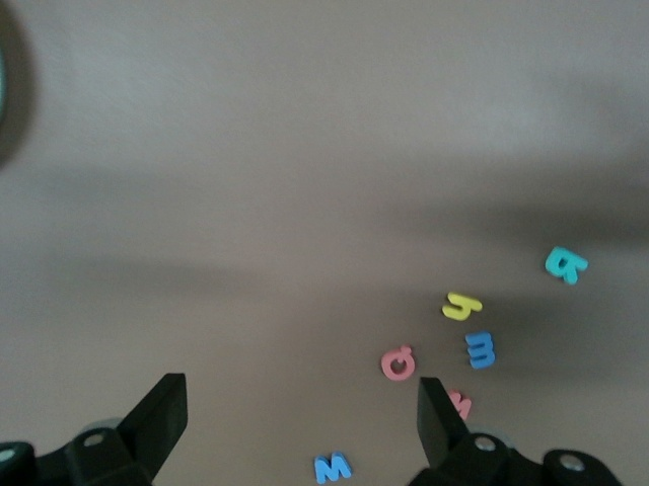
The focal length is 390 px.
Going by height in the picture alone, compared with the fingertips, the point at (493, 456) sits lower.
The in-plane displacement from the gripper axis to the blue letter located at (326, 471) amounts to 0.8 centimetres right and 21.0 centimetres down.
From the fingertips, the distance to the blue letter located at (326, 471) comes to 32.8 centimetres.
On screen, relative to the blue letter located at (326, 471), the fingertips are higher.
